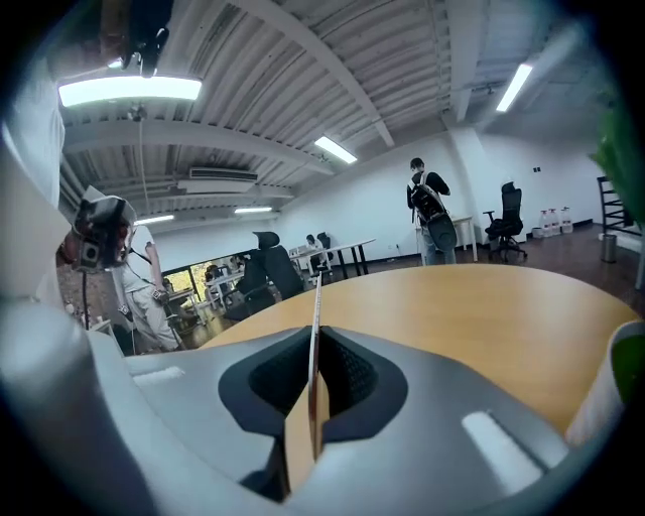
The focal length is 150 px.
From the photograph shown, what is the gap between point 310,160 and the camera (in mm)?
3419

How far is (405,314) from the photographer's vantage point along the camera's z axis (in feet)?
1.191

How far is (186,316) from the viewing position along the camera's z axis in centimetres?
324.0

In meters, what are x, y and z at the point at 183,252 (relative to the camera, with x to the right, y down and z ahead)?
(-4.280, -0.046, 3.765)

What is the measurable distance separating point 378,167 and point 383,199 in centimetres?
83.2

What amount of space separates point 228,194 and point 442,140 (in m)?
5.421

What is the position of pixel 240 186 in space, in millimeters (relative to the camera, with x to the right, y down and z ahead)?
(-2008, -1652, 3312)

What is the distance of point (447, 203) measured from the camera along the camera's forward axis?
2.760m

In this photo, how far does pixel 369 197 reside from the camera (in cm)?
383.9

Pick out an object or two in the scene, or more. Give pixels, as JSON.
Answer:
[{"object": "card stand", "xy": [316, 301]}]

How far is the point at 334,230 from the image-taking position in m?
4.696

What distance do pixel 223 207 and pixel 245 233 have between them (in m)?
1.201

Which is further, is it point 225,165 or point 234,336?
point 225,165

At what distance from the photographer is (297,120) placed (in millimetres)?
2167

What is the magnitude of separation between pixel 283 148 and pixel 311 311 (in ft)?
11.028

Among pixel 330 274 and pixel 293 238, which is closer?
pixel 330 274

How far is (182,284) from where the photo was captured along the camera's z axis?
3.716 metres

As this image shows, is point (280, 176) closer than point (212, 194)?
No
